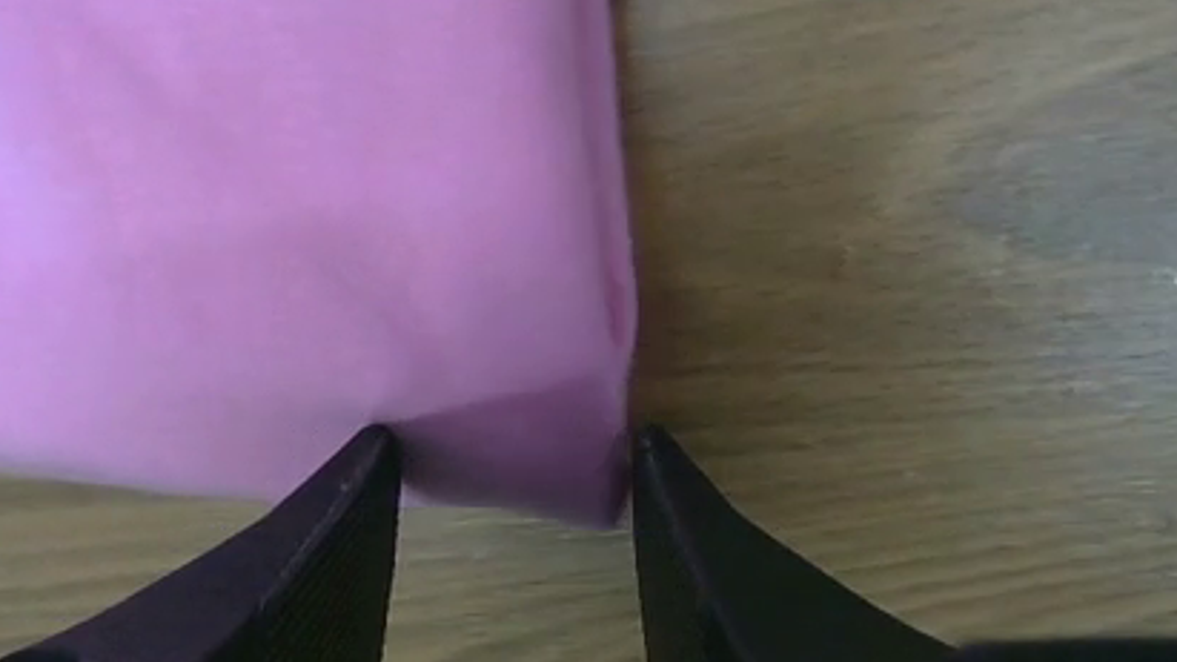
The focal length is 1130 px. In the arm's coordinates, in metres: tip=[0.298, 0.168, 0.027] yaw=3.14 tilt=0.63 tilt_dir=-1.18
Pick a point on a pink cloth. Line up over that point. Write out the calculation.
Pink cloth: at (124, 87)
Where the gripper would land: (522, 438)
Error right in the picture ≈ -0.052 m
Error up in the picture ≈ 0.048 m
Picture right, in the arm's axes = (cos(yaw), sin(yaw)) = (cos(3.14), sin(3.14)) = (-1.000, 0.002)
Picture up, in the arm's axes = (-sin(yaw), cos(yaw)) = (-0.002, -1.000)
Move = error right × picture right + error up × picture up = -0.052 × (-1.000, 0.002) + 0.048 × (-0.002, -1.000) = (0.052, -0.048) m
Target = tip + move = (0.298, 0.168) + (0.052, -0.048) = (0.350, 0.120) m
Distance to move = √(0.052² + (-0.048)²) = 0.071 m
Lined up before moving (within 0.02 m)? 0.071 ≥ 0.02, so no
